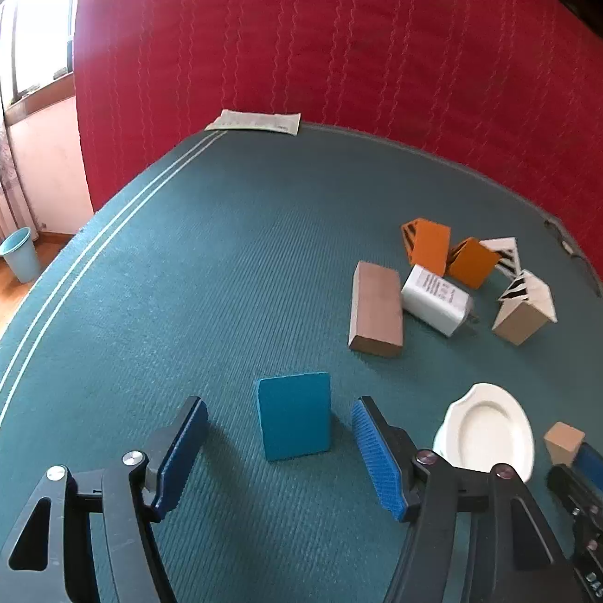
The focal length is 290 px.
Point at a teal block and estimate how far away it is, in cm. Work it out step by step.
Position in the image: (294, 415)
Edge pixels: (259, 420), (331, 412)
Size in the image = √((331 − 259)² + (420 − 412)²) = 72 px
Actual size ≈ 2.9 cm
Distance from the camera = focal length × actual size / size in the image = 290 × 2.9 / 72 = 11.7 cm
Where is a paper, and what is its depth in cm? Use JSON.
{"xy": [254, 122], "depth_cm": 36.9}
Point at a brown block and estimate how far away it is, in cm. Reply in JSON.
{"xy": [375, 309], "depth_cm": 15.0}
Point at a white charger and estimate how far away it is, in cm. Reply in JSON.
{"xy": [435, 302], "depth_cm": 15.0}
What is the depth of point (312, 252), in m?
0.194
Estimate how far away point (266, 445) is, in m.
0.111
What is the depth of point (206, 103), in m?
0.418
